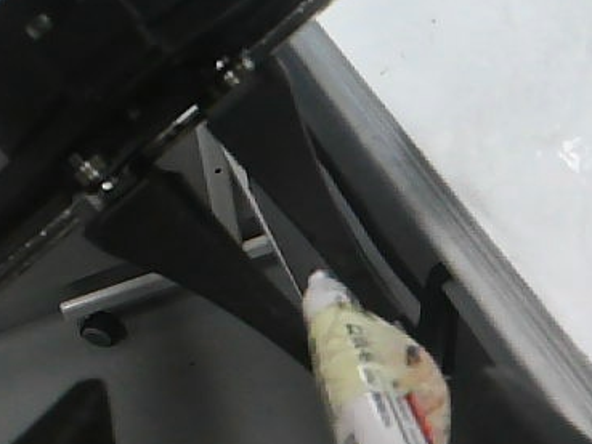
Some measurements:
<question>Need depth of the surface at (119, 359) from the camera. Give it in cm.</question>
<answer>135.8 centimetres</answer>
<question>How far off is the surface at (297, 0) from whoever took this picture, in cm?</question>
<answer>18.5 centimetres</answer>
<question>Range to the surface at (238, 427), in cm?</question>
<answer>124.3 centimetres</answer>
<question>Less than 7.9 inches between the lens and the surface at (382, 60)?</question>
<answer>no</answer>
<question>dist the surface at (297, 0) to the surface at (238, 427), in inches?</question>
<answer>44.4 inches</answer>
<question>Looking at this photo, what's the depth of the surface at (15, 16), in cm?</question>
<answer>16.5 centimetres</answer>
